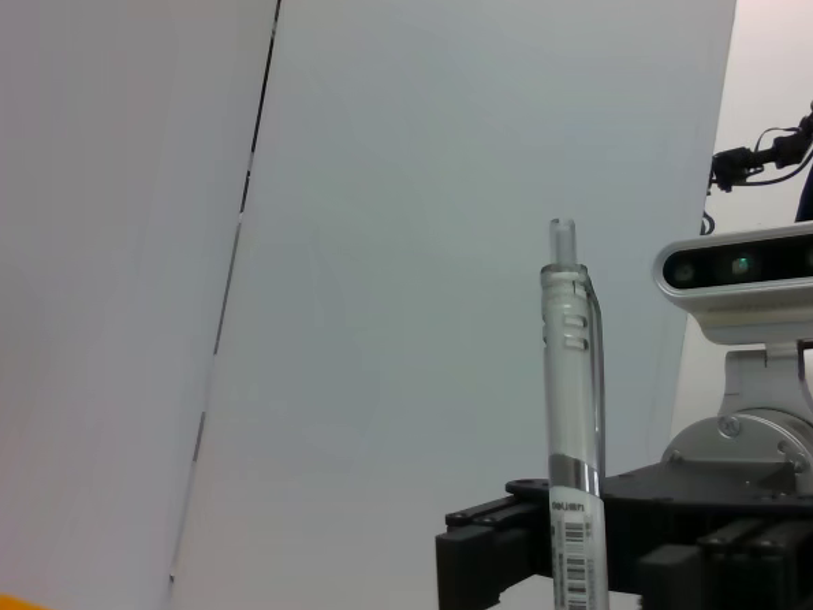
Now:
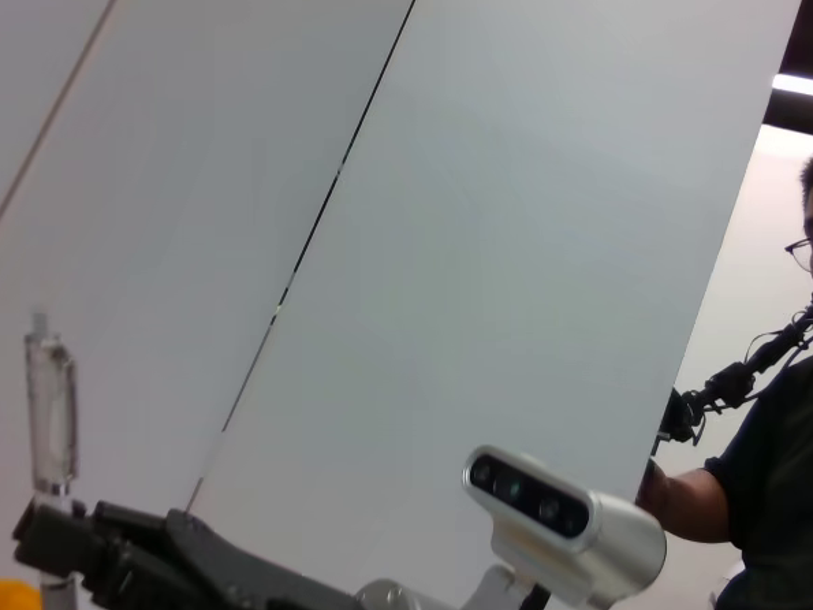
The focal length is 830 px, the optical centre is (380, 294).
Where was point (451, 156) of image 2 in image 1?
out of view
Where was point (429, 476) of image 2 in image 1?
[452, 354]
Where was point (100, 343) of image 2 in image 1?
[31, 297]
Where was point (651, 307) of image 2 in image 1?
[666, 107]
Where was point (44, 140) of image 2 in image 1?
out of view
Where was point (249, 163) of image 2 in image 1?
[157, 39]
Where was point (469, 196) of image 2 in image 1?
[430, 24]
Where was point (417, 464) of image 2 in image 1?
[436, 344]
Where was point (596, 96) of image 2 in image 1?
out of view
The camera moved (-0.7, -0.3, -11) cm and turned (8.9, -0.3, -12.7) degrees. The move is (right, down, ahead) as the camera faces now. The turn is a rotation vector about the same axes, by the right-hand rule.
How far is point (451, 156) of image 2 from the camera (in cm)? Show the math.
In image 1: out of view, so can't triangulate
Estimated depth ≈ 89.3 cm
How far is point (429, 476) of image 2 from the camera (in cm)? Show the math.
In image 1: (452, 354)
Lens distortion: small
Without the rotation = (452, 354) rotated by (-8.9, 0.3, 12.7) degrees = (428, 501)
Disparity in y = 501 - 476 = 25 px
Pixels from centre = 501 - 294 = 207 px
Depth = (focal length * move down - pixels from centre * move ahead) / disparity = (830 * (-0.3) - 207 * (-11)) / 25 = (-249 - (-2277)) / 25 = 2028 / 25 = 81.1 cm
